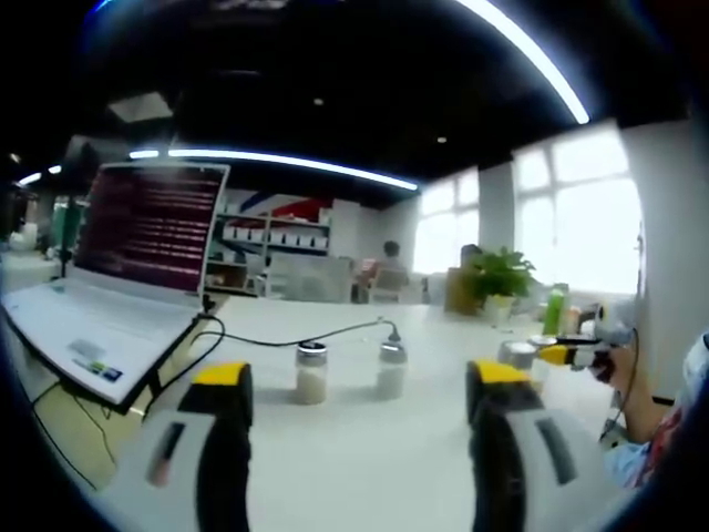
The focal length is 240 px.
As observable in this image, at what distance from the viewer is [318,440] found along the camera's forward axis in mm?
214

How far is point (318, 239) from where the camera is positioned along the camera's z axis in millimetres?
5104

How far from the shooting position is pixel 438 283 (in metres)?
1.364

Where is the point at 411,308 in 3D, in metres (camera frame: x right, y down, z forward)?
(0.284, 0.255, 1.264)

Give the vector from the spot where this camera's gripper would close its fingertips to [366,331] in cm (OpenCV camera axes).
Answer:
(1.9, 17.4, 61.0)

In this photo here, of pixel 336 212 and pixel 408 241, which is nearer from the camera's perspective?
pixel 408 241

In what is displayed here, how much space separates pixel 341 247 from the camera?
5.340 metres

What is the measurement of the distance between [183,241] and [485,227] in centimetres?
330.5

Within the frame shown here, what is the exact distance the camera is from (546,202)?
198.5 cm

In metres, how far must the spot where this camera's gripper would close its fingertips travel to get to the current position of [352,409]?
0.239

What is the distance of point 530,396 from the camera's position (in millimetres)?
62

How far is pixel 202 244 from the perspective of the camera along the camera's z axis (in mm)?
301

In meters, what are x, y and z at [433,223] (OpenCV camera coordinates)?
(1.333, -0.732, 4.067)

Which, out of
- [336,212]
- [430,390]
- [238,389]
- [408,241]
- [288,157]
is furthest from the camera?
[336,212]

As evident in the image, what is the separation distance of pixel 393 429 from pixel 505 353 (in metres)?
0.181

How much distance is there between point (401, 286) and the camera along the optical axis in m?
2.913

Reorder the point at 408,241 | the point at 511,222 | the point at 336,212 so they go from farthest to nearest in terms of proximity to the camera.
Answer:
the point at 336,212 → the point at 408,241 → the point at 511,222

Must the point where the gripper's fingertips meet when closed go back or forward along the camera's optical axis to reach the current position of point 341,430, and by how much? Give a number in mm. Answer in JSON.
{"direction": "forward", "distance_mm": 116}

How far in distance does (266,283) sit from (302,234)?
2720 millimetres

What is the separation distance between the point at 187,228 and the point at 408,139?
3351 mm

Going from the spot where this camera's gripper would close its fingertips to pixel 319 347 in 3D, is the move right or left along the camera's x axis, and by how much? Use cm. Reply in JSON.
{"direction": "left", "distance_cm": 5.8}

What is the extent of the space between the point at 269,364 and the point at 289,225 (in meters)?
4.834

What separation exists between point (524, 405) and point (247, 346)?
1.792 ft

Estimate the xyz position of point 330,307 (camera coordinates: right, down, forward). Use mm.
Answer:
(-147, 215, 1103)

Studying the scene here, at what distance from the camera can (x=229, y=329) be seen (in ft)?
1.809

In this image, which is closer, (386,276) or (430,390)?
(430,390)
